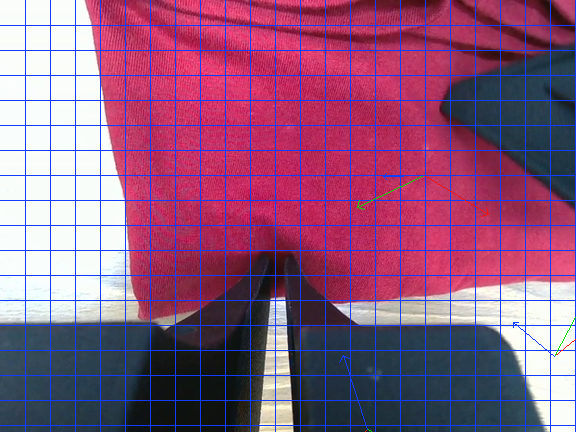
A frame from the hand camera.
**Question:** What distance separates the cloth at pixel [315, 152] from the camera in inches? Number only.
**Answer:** 5.6

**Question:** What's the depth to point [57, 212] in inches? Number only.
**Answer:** 5.1

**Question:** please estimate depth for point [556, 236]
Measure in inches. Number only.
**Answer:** 7.4

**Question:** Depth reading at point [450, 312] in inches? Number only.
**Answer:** 7.5

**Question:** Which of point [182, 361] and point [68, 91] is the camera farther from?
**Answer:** point [68, 91]

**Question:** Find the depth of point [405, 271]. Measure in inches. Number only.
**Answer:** 6.4

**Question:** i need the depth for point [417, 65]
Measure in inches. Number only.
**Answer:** 5.8

